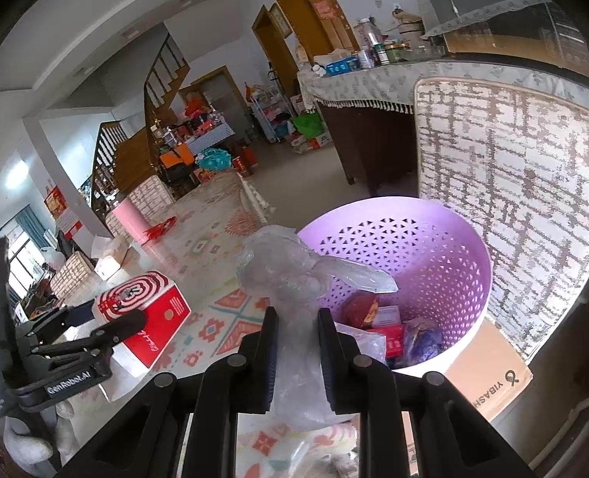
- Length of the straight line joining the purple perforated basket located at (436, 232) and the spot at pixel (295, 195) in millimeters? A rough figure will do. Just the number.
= 1944
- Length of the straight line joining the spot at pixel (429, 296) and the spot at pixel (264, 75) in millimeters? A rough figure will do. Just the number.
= 5024
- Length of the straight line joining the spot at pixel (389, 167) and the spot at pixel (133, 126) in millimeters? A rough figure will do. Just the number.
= 5259
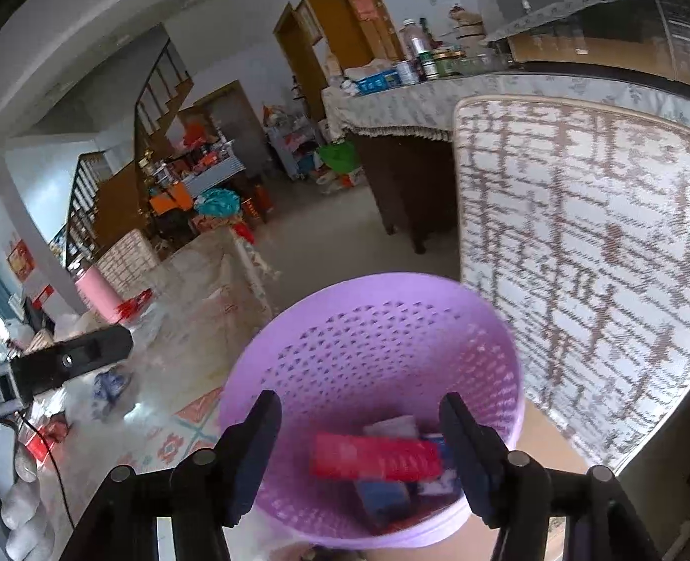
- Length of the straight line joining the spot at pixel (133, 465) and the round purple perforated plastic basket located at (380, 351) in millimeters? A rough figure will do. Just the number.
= 299
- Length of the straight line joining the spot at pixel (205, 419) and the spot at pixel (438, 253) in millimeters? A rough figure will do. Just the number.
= 1516
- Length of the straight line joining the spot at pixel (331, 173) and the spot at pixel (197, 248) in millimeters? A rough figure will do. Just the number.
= 2619
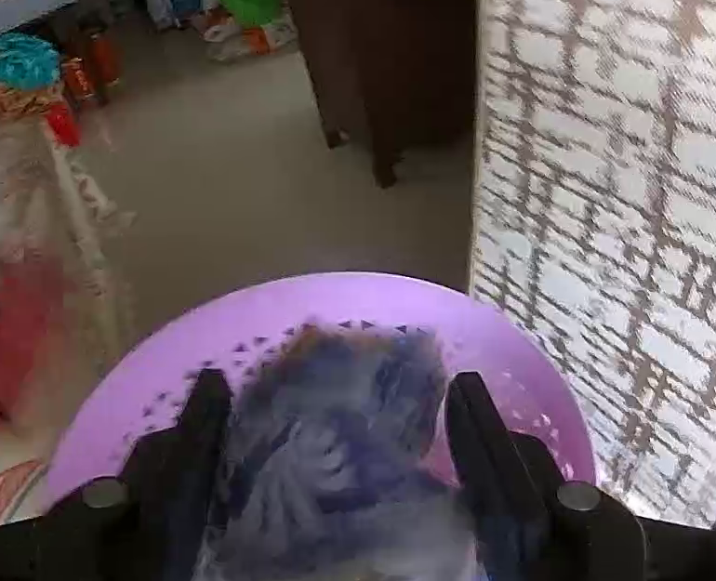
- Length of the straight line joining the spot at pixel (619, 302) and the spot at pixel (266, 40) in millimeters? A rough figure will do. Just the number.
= 2865
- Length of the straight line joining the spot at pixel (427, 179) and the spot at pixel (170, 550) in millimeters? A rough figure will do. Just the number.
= 1666
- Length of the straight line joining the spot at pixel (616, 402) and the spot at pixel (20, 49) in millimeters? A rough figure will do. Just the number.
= 2695
